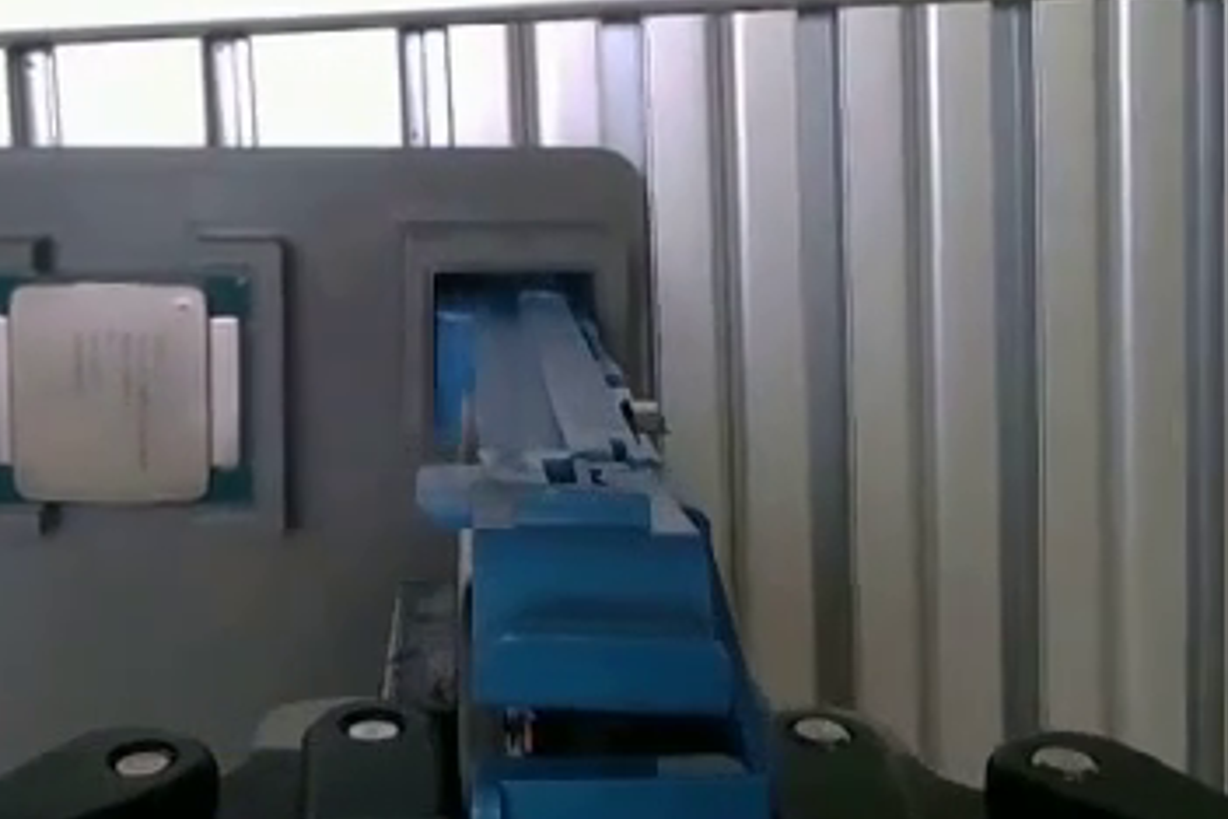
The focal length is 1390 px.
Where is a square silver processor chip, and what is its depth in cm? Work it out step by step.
Position in the image: (103, 358)
Endpoints: (110, 285), (110, 502)
Apparent span = 502 - 285 = 217 px
Physical span ~ 4.1 cm
Depth = focal length * physical span / apparent span = 1390 * 4.1 / 217 = 26.3 cm
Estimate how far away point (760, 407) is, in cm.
28.6
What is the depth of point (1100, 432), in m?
0.288
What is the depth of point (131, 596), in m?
0.271
